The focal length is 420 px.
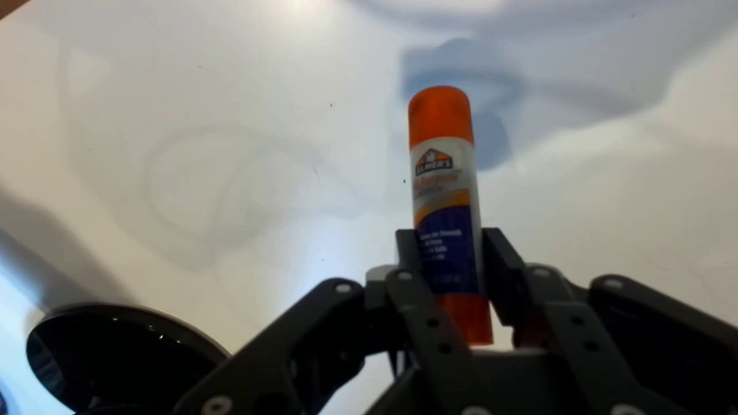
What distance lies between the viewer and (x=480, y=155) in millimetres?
259

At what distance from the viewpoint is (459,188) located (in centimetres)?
16.5

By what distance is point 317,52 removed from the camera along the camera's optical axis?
230 mm

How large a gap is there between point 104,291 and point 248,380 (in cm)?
31.5

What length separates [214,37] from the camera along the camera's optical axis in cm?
22.9

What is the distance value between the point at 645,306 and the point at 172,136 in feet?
0.843

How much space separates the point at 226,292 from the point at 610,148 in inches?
11.30

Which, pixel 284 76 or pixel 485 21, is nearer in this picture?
pixel 485 21

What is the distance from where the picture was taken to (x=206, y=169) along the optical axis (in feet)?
0.896

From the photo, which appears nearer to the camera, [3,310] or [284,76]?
[284,76]

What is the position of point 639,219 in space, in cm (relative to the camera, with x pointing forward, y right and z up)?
(27.8, 17.6, -0.6)

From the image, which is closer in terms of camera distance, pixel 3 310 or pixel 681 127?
pixel 681 127

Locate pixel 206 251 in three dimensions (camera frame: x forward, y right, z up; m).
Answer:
(0.311, -0.121, -0.030)

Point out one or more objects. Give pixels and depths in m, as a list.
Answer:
- glue [444, 190]: 0.164 m

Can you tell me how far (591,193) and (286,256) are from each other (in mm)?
211

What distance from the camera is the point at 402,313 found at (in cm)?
10.1

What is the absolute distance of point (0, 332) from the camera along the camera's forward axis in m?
0.374

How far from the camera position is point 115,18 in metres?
0.227
